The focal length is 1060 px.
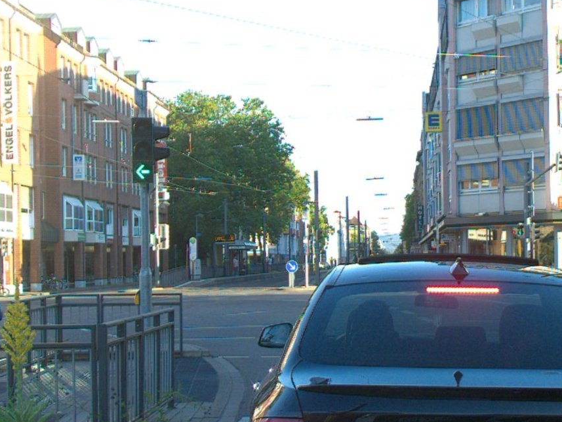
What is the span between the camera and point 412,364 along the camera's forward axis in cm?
341

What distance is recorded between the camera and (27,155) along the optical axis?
228 feet

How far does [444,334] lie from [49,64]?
75873 millimetres

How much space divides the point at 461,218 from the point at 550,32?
10.9m

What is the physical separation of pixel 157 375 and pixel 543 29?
164 feet

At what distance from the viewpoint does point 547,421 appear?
3.18m

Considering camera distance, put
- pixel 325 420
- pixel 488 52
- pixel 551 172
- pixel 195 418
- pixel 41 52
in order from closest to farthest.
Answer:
1. pixel 325 420
2. pixel 195 418
3. pixel 551 172
4. pixel 488 52
5. pixel 41 52

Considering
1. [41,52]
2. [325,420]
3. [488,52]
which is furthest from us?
[41,52]

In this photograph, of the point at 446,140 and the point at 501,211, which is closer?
the point at 501,211

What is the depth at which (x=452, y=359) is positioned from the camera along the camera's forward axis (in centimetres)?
376

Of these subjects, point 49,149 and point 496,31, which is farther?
point 49,149

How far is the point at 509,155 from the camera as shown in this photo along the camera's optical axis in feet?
189

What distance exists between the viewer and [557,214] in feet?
180

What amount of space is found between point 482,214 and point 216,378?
47.5 m

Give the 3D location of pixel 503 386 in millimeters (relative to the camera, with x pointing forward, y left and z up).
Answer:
(3366, -719, -541)

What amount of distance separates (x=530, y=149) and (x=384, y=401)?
55234mm

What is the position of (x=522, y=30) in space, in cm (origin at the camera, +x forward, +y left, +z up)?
(5739, -1320, 937)

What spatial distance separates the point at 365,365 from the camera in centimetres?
382

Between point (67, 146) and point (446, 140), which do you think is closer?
point (446, 140)

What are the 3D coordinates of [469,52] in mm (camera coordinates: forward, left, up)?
(60005, -10690, 8581)

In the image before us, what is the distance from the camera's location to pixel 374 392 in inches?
135

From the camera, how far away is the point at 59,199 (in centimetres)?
7622

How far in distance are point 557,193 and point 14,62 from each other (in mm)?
34514
